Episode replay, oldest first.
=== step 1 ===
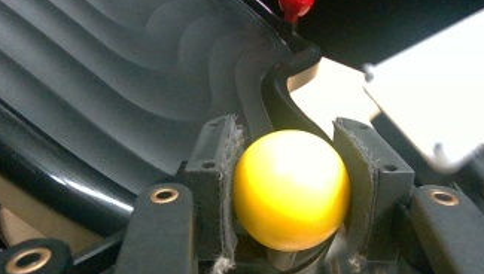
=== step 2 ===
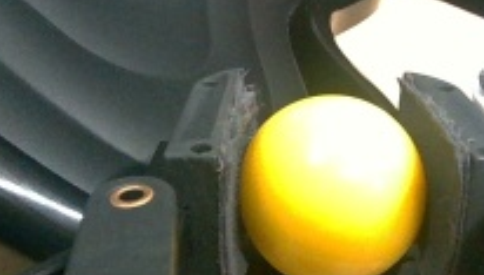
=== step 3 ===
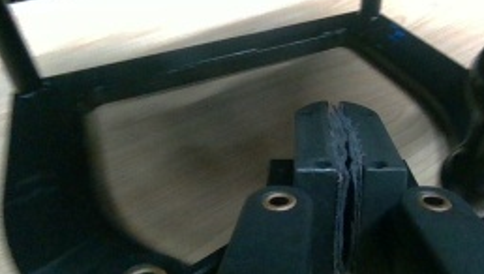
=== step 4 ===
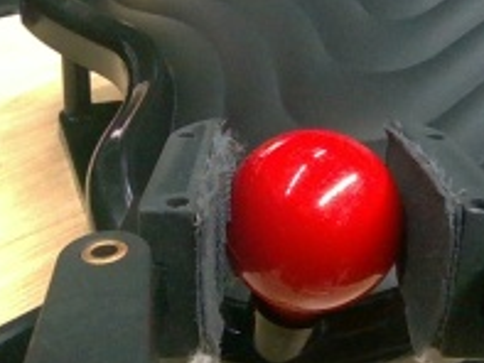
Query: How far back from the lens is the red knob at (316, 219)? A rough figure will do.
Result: 8cm.
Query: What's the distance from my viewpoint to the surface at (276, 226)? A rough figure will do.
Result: 8cm.
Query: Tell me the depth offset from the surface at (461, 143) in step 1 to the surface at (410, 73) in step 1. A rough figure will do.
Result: 2cm.
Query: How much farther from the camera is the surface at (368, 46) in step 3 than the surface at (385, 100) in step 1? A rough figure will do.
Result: 17cm.
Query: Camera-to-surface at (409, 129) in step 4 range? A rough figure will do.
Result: 10cm.
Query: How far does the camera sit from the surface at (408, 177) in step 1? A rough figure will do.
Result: 7cm.
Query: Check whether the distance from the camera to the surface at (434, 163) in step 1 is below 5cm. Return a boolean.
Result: False
